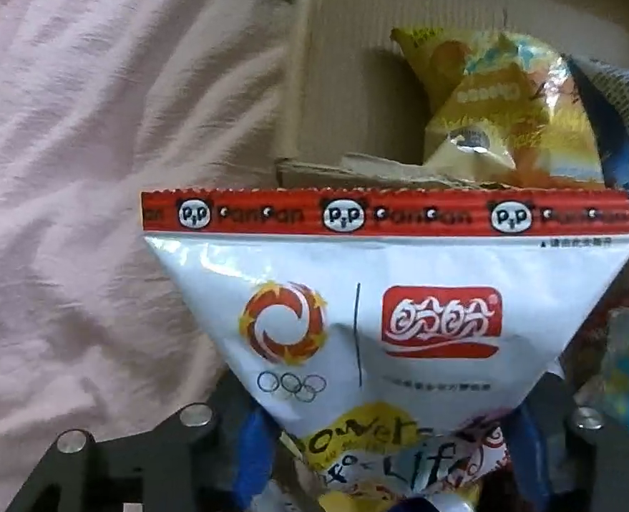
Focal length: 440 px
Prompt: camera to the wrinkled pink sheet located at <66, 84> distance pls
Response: ~7.5 inches

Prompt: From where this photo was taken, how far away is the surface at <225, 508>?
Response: ~2.8 inches

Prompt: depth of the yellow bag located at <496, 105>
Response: ~6.2 inches

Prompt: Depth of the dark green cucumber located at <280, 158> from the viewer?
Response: I'd need a view that shows the dark green cucumber, and this one doesn't.

